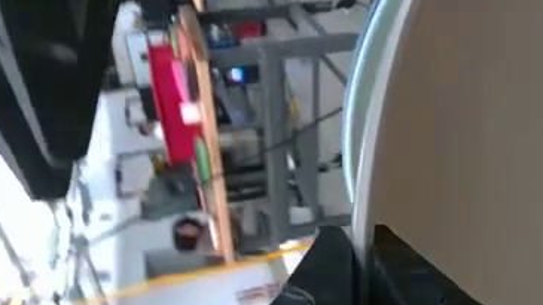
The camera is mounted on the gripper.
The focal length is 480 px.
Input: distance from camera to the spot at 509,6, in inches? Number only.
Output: 5.2
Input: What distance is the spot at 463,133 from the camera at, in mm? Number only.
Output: 133
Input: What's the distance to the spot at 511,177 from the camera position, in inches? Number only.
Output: 5.7
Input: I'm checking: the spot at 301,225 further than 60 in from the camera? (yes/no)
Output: Yes.
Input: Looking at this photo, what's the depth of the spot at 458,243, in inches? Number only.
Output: 5.3
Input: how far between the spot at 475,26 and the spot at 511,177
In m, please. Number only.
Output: 0.051
